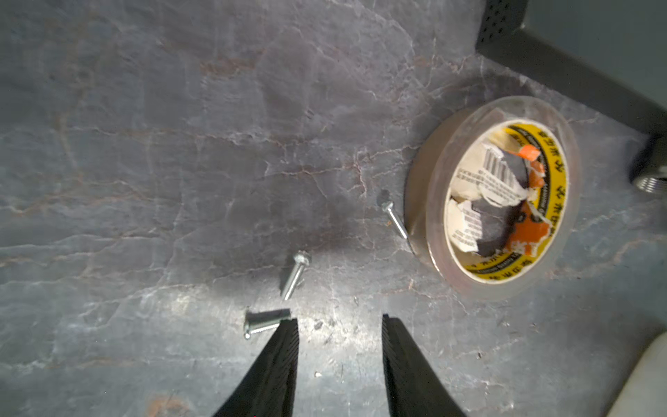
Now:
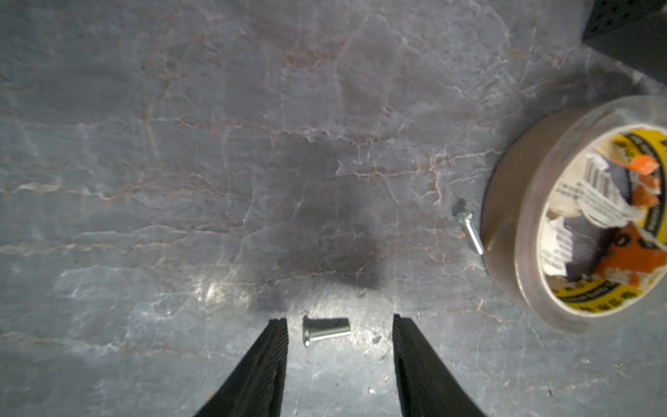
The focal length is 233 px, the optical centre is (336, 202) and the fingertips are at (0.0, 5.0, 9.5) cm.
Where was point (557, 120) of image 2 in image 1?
[458, 117]
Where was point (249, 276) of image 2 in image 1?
[185, 278]
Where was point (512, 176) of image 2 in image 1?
[423, 168]
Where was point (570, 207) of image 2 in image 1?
[474, 192]
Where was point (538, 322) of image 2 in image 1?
[461, 294]
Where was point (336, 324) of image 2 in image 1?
[278, 315]
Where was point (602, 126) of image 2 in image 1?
[486, 122]
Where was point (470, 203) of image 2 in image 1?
[393, 193]
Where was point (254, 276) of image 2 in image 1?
[190, 277]
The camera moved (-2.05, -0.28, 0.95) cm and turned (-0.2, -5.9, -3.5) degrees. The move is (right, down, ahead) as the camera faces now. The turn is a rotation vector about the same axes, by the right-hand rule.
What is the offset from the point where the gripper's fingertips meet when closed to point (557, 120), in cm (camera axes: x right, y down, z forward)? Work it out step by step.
Same point in image 1: (458, 117)
Lens distortion: small
Corrected for the turn = (458, 117) rotated by (0.2, 5.9, 3.5) degrees = (496, 119)
Shift in x = 496 − 557 = -61 px
Pixels from centre = 496 − 336 = 160 px
Depth = (focal length × move right − pixels from centre × move ahead) ÷ shift = (233 × (-2.05) − 160 × 0.95) ÷ (-61) = (-477.65 − 152) ÷ (-61) = -629.65 ÷ (-61) = 10.3 cm
Right of the camera ≈ 9.8 cm
Down from the camera ≈ -3.4 cm
Offset = (right, down, depth) − fingertips = (9.8, -3.4, 10.3) − (0.0, 5.0, 9.5) = (9.8, -8.4, 0.8) cm
Between the fingers? no
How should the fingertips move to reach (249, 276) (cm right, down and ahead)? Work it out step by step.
Same point in image 1: (185, 278)
Lens distortion: small
Corrected for the turn = (185, 278) rotated by (0.2, 5.9, 3.5) degrees = (213, 265)
Shift in x = 213 − 249 = -36 px
Pixels from centre = 213 − 336 = -123 px
Depth = (focal length × move right − pixels from centre × move ahead) ÷ shift = (233 × (-2.05) − (-123) × 0.95) ÷ (-36) = (-477.65 − (-116.85)) ÷ (-36) = -360.8 ÷ (-36) = 10.0 cm
Right of the camera ≈ -3.7 cm
Down from the camera ≈ 3.0 cm
Offset = (right, down, depth) − fingertips = (-3.7, 3.0, 10.0) − (0.0, 5.0, 9.5) = (-3.7, -2.0, 0.5) cm
Between the fingers? maybe
